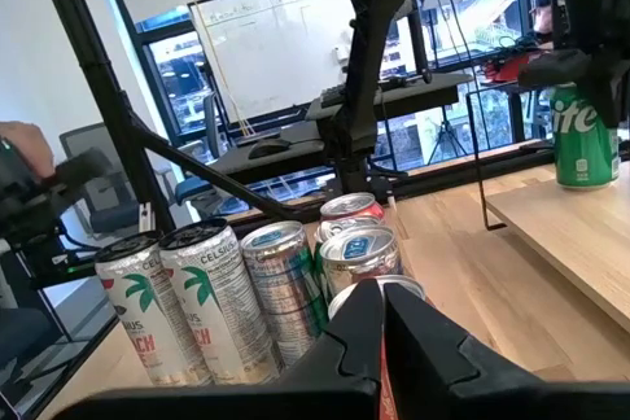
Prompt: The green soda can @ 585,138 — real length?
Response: approximately 10.4cm

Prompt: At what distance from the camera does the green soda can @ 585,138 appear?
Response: approximately 46.3cm

